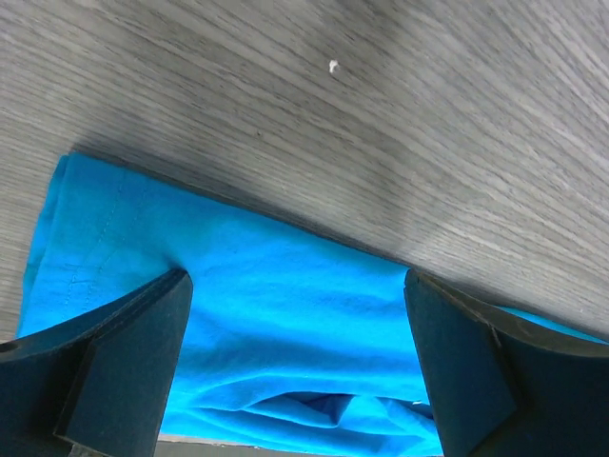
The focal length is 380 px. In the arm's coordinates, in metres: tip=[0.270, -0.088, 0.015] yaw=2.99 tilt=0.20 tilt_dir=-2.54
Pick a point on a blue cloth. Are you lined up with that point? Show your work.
Blue cloth: at (299, 362)
Where the gripper would land: (296, 274)
Gap right in the picture ≈ 0.000 m
Gap up in the picture ≈ -0.062 m
Picture right, in the arm's axes = (cos(yaw), sin(yaw)) = (cos(2.99), sin(2.99)) = (-0.989, 0.151)
Picture up, in the arm's axes = (-sin(yaw), cos(yaw)) = (-0.151, -0.989)
Move = gap right × picture right + gap up × picture up = 0.000 × (-0.989, 0.151) + (-0.062) × (-0.151, -0.989) = (0.009, 0.061) m
Target = tip + move = (0.270, -0.088) + (0.009, 0.061) = (0.279, -0.027) m
Length of the move = √(0.009² + 0.061²) = 0.062 m
Lined up (within 0.02 m)? 0.062 ≥ 0.02, so no
